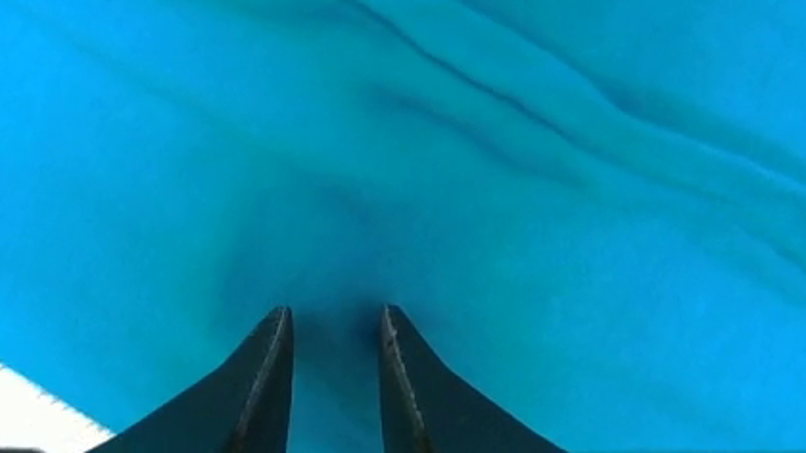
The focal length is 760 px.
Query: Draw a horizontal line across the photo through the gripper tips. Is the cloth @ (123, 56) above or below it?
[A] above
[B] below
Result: [A]
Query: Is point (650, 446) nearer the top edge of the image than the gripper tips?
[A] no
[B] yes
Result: [A]
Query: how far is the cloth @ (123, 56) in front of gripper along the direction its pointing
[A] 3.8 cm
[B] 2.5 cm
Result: [A]
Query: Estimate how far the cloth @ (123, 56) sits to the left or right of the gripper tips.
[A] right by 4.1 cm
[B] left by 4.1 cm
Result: [B]
